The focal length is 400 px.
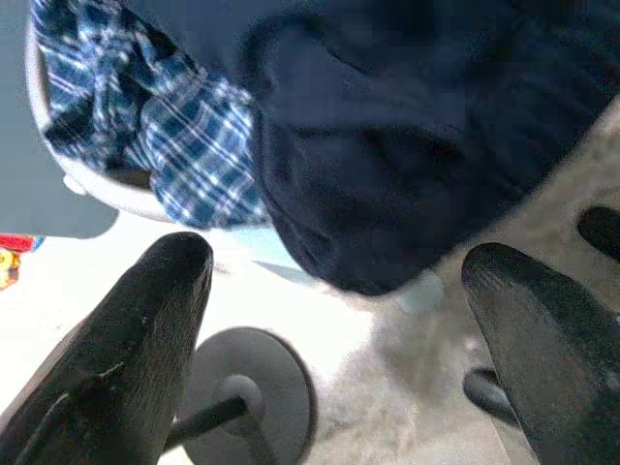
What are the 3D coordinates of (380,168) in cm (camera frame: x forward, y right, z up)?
(11.0, 2.0, 1.8)

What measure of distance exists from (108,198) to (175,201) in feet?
0.20

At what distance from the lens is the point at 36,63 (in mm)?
266

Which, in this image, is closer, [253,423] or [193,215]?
[193,215]

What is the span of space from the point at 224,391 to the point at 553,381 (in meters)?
0.79

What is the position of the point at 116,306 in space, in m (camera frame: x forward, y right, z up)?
(0.065, -0.033, -0.013)

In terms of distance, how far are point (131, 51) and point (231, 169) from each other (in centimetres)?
7.4

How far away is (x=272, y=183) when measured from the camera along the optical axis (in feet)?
0.49

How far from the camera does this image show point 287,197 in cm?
14.1

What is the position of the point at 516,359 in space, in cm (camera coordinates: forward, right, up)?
(8.0, 4.3, -2.7)

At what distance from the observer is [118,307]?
0.07 meters

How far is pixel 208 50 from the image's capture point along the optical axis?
0.422 ft

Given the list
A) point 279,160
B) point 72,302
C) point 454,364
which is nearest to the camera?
point 279,160

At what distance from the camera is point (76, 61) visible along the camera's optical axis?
21.6cm

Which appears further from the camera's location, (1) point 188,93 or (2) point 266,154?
(1) point 188,93

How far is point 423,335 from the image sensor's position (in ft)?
2.24

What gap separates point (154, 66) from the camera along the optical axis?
189 millimetres

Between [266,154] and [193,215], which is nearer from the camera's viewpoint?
[266,154]

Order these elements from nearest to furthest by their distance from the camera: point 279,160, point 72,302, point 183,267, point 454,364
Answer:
1. point 183,267
2. point 279,160
3. point 454,364
4. point 72,302

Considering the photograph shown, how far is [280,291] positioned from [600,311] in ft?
2.44

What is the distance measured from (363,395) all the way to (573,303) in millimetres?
693

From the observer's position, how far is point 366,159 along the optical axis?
0.356 ft

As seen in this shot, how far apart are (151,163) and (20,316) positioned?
3.462ft
